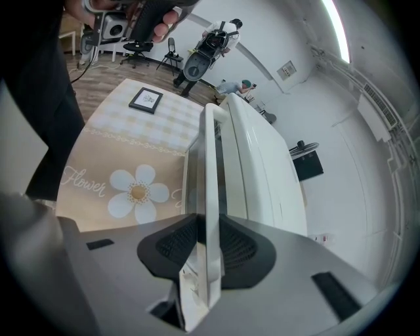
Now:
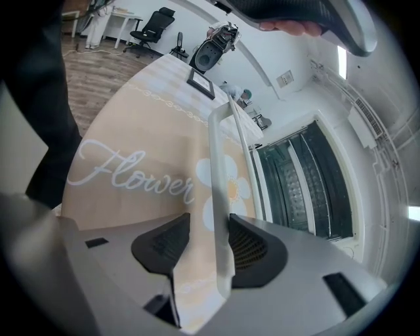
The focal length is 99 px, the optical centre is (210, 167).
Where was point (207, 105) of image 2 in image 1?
[142, 123]
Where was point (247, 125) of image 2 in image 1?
hidden
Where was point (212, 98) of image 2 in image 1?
[152, 112]
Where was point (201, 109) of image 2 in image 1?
[132, 129]
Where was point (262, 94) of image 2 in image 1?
[264, 89]
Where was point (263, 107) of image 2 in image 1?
[267, 103]
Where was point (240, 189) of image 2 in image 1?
[152, 194]
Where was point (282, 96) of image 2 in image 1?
[286, 90]
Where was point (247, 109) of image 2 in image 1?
[250, 105]
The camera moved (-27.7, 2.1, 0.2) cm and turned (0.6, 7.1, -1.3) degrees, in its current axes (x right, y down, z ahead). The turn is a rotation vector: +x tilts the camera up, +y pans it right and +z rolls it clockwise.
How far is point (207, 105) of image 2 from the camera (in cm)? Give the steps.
In image 1: (142, 123)
Lens distortion: too large to triangulate
Estimated depth: about 27.8 cm
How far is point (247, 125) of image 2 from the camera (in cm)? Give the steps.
In image 1: hidden, so can't triangulate
Estimated depth: about 48.8 cm
